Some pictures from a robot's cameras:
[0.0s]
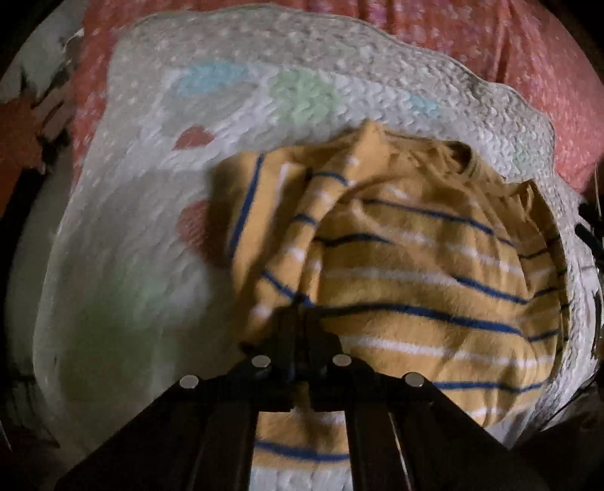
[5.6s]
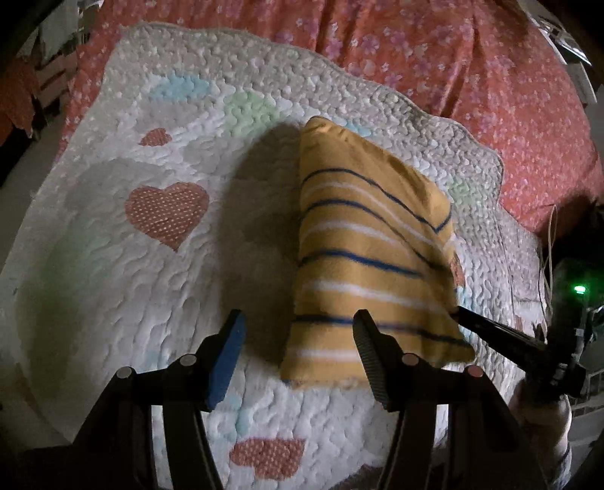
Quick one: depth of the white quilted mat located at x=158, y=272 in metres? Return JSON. {"estimate_m": 0.168}
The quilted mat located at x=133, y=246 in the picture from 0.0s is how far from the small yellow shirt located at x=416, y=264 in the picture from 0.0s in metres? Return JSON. {"estimate_m": 0.201}
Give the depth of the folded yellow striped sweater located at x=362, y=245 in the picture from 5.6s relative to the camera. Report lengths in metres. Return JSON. {"estimate_m": 0.153}
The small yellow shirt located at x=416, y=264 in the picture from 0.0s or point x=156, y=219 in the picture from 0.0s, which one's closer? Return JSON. {"estimate": "small yellow shirt located at x=416, y=264 in the picture from 0.0s"}
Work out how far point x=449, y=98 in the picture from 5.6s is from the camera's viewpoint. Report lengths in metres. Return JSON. {"estimate_m": 0.276}
